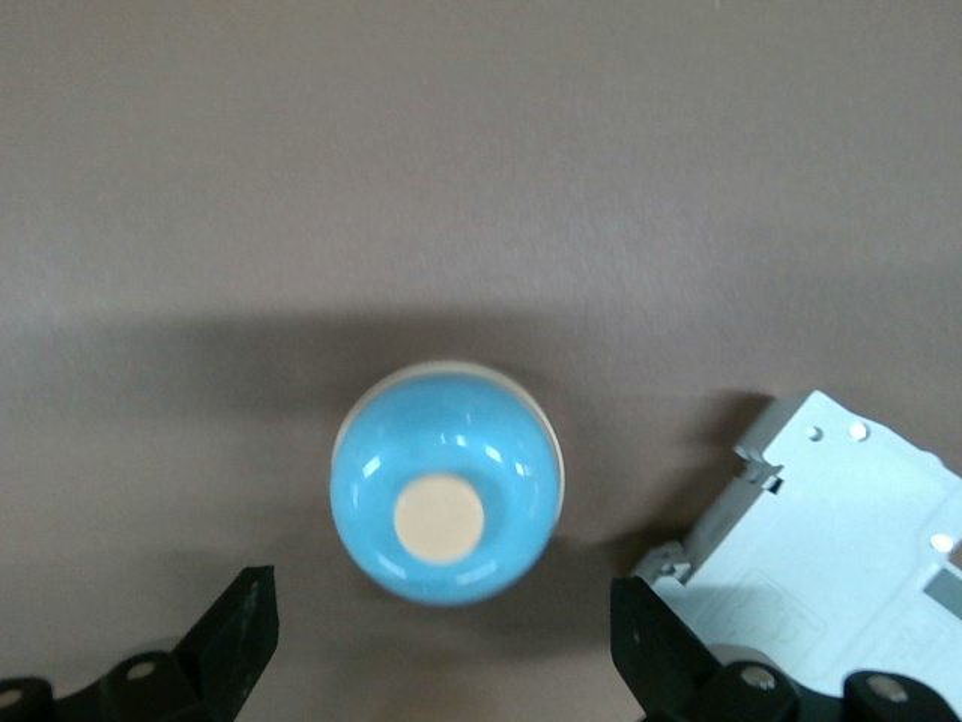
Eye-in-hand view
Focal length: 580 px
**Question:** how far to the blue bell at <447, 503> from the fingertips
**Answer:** 4.5 cm

